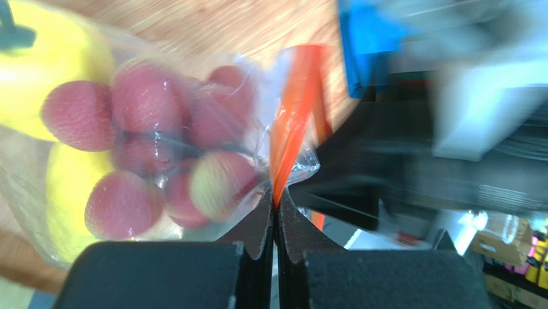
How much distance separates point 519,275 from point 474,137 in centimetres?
437.2

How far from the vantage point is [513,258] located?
112.24 inches

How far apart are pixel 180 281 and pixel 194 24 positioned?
306 millimetres

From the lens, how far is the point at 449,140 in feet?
0.341

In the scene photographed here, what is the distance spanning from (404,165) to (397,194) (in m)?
0.018

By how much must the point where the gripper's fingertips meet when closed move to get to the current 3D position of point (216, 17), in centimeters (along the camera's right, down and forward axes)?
(-6.6, -16.8, 14.8)

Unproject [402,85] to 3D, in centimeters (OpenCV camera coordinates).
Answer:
(4.9, -2.8, 10.8)

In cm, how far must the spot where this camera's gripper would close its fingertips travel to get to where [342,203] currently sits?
4.0

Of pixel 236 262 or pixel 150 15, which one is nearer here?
pixel 236 262

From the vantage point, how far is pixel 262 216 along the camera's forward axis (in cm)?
10.2

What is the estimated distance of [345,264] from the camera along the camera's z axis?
32mm

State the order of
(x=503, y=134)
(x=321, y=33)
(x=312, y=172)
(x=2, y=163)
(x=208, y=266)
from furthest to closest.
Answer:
(x=321, y=33)
(x=2, y=163)
(x=312, y=172)
(x=503, y=134)
(x=208, y=266)

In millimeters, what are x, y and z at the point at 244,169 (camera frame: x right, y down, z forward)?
(-18, 6, 143)

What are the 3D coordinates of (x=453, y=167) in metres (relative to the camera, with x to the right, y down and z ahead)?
(0.072, 0.004, 0.113)

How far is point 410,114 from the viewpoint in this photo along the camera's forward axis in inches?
4.19

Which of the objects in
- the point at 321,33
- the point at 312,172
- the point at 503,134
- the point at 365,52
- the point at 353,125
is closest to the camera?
the point at 503,134

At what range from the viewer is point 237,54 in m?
0.319

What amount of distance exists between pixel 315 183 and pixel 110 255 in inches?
4.95

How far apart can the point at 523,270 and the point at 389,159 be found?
14.172ft

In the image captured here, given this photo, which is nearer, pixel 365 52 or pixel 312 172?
pixel 312 172

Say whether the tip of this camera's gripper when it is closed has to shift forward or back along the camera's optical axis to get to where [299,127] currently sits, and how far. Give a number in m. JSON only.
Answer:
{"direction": "back", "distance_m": 0.025}

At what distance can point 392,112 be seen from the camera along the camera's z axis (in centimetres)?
11.1

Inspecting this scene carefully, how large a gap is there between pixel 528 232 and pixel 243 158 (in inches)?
150.34

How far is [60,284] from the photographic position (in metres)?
0.257

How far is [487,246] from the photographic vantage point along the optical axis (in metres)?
2.983

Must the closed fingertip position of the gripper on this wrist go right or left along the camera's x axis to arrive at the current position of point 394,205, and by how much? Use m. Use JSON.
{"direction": "right", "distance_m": 0.058}

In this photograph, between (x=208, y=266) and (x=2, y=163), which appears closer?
(x=208, y=266)
